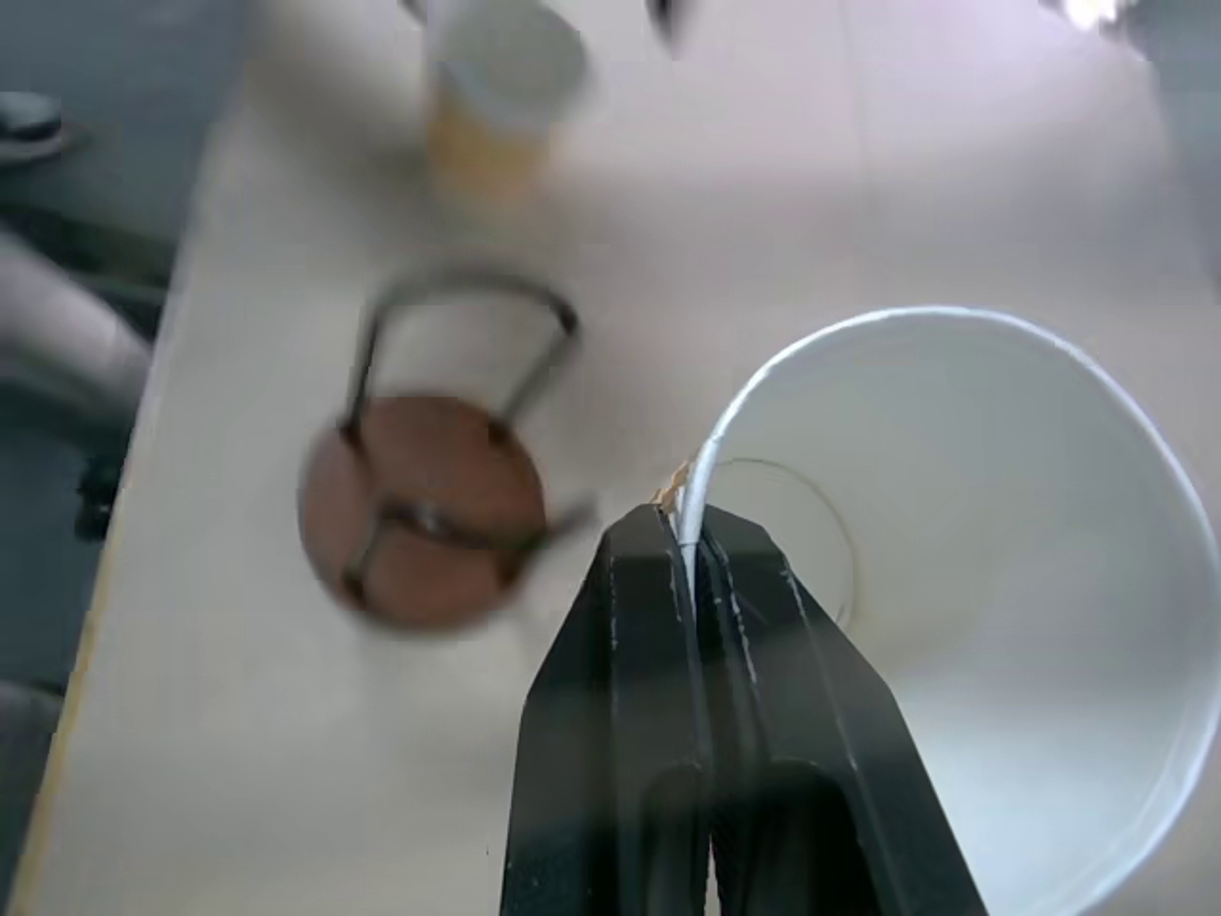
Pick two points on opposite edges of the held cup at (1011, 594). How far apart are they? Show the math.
True size ≈ 7.2 cm
Edge pixels: (803, 338), (1183, 806)
Size in the image = √((1183 − 803)² + (806 − 338)²) = 603 px
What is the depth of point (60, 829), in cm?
24.9
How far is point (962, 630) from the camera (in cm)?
13.2
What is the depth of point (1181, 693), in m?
0.094
